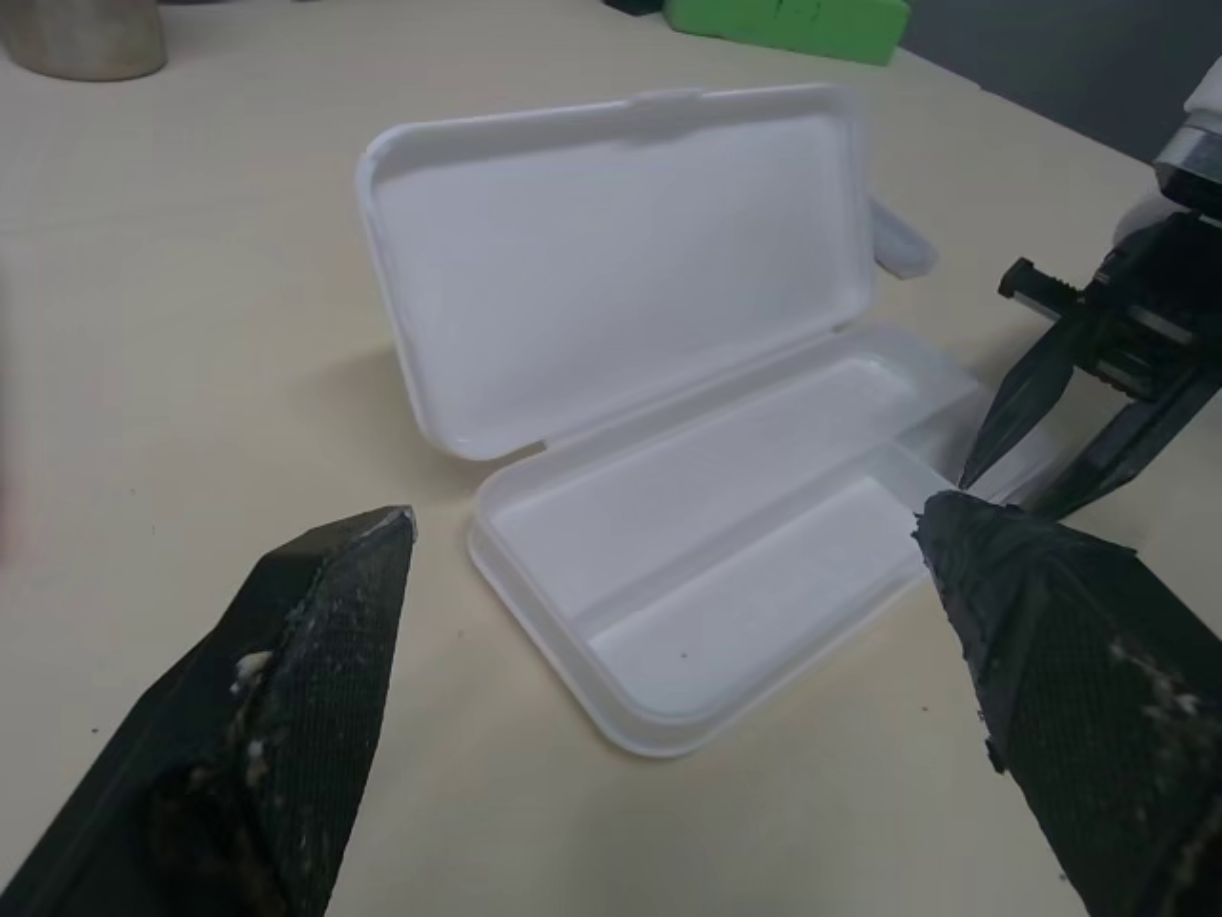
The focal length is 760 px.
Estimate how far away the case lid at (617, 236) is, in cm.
21.6
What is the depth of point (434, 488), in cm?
21.6
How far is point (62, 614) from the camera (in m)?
0.172
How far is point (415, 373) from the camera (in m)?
0.191
